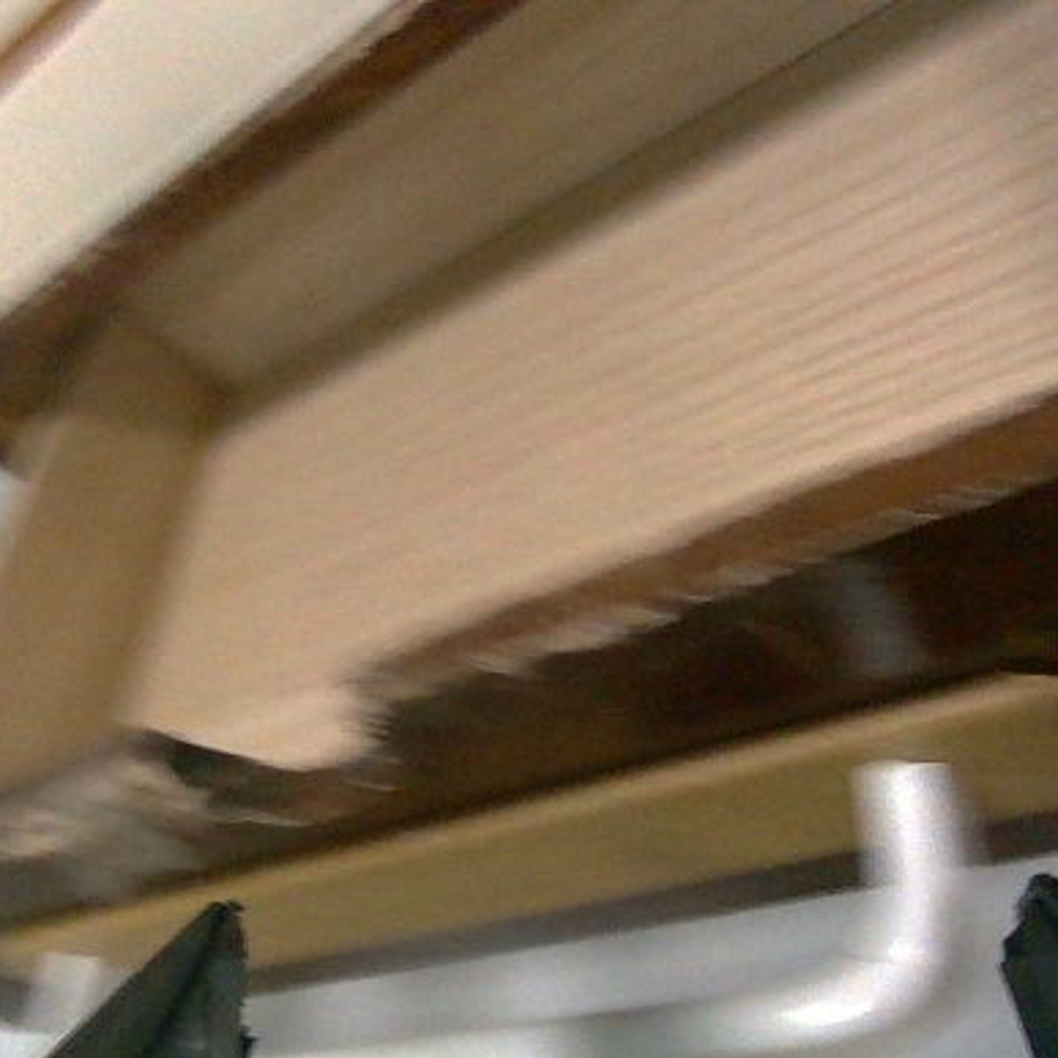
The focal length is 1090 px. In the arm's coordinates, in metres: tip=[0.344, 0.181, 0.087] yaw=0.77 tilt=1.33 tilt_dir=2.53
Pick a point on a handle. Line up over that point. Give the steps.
Handle: at (889, 977)
Going straight down, the gripper lands at: (750, 1038)
Offset right in the picture ≈ 0.017 m
Offset up in the picture ≈ 0.000 m
Picture right, in the arm's axes = (cos(yaw), sin(yaw)) = (cos(0.77), sin(0.77)) = (0.718, 0.696)
Picture up, in the arm's axes = (-sin(yaw), cos(yaw)) = (-0.696, 0.718)
Move = offset right × picture right + offset up × picture up = 0.017 × (0.718, 0.696) + 0.000 × (-0.696, 0.718) = (0.012, 0.012) m
Target = tip + move = (0.344, 0.181) + (0.012, 0.012) = (0.356, 0.193) m
Distance to move = √(0.012² + 0.012²) = 0.017 m
Lined up before moving (within 0.02 m)? 0.017 < 0.02, so yes
